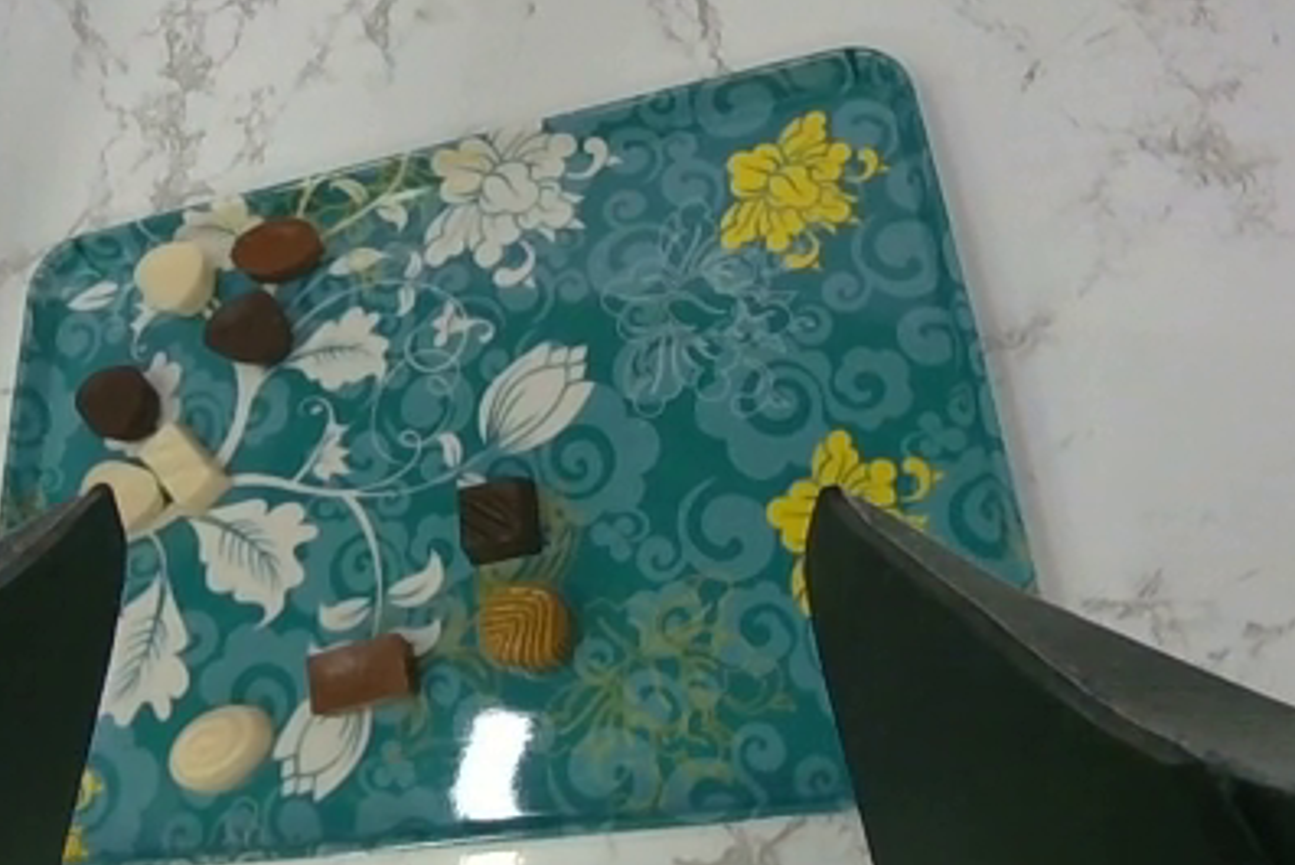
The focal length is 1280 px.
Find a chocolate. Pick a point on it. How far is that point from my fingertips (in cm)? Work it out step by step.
Where the fingertips would meet: at (457, 527), depth ≈ 14.9 cm
Chocolate: at (366, 674), depth ≈ 42.8 cm
Forward = object depth - fingertip depth = 42.8 - 14.9 = 27.9 cm
Right of the fingertips ≈ -3.4 cm
Down from the fingertips ≈ 8.8 cm
Straight-line distance = √(forward² + right² + down²) = √(27.9² + (-3.4)² + 8.8²) = 29.5 cm
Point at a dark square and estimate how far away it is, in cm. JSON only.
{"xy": [497, 510], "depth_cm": 43.9}
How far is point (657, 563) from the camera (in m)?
0.43
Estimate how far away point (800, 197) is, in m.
0.47
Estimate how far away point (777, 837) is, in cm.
38.4
